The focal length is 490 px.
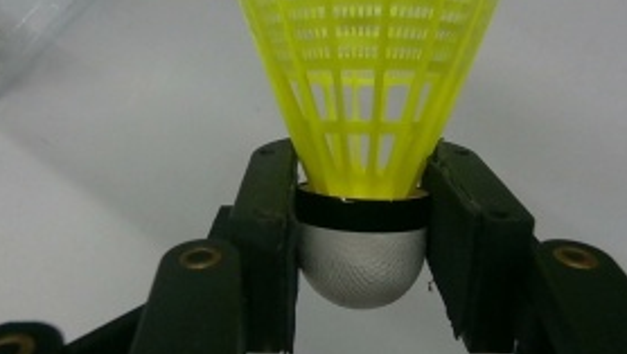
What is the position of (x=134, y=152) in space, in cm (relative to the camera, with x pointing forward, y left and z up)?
(20.5, 7.5, 1.1)

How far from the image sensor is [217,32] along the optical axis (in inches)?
8.63

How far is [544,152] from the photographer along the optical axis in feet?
0.659

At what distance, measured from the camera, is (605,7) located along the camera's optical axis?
21.8cm

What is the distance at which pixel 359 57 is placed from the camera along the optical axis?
67 millimetres

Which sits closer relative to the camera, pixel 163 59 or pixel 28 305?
pixel 28 305

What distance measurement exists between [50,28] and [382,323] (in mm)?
194

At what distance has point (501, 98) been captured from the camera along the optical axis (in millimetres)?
208

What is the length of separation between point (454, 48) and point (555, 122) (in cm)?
16.0

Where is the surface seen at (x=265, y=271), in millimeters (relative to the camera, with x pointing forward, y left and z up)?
(65, 6, -12)

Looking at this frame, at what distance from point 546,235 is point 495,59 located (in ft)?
0.257

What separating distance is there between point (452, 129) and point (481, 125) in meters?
0.013

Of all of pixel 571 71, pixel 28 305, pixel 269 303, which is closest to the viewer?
pixel 269 303

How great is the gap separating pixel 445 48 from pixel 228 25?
0.171m

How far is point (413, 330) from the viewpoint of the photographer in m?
0.184

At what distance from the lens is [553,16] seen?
21.8 centimetres

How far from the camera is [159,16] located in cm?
22.2

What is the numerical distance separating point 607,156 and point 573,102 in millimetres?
26

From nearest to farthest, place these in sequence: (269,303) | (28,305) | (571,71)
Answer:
(269,303), (28,305), (571,71)

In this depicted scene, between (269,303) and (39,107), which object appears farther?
(39,107)

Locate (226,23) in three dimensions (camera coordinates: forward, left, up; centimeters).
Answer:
(22.0, 4.0, 7.0)

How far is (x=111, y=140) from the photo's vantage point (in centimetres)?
20.7

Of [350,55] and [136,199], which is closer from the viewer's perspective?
[350,55]
